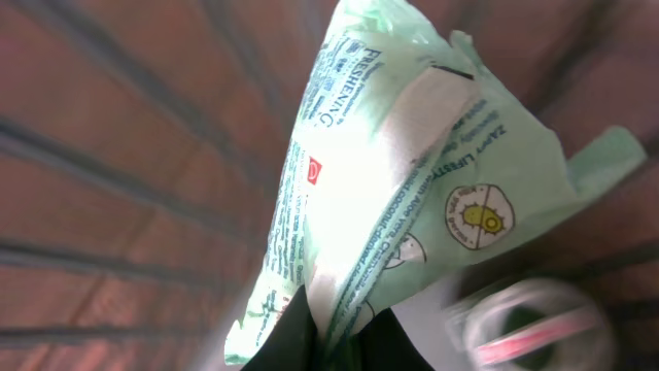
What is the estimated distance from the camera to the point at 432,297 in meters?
0.22

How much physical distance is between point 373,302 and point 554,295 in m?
0.17

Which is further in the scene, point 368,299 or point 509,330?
point 509,330

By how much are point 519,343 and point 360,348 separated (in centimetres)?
16.8

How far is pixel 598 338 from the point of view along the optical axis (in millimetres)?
184

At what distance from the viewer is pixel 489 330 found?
193 millimetres

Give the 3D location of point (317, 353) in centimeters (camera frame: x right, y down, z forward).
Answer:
(-0.3, 3.6, 7.3)

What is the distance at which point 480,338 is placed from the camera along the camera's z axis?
0.637ft

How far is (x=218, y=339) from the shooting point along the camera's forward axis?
255mm

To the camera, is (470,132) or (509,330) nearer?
(470,132)

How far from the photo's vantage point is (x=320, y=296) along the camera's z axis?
0.265 feet

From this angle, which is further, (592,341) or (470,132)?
(592,341)

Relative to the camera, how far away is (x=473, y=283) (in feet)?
0.71

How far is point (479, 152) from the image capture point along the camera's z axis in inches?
3.40

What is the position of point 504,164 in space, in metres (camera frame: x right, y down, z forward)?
(0.044, -0.006, 0.086)

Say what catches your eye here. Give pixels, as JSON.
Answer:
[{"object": "green wipes packet", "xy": [413, 176]}]

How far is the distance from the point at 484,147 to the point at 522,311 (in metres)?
0.15
